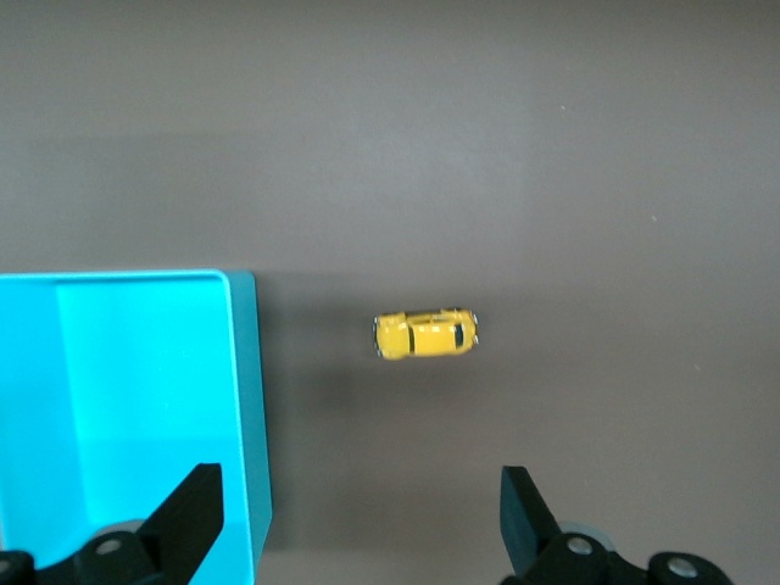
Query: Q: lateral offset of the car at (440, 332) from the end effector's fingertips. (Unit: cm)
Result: Approximately 5.8cm right.
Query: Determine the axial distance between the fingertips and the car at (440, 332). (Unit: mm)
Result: Still 326mm.
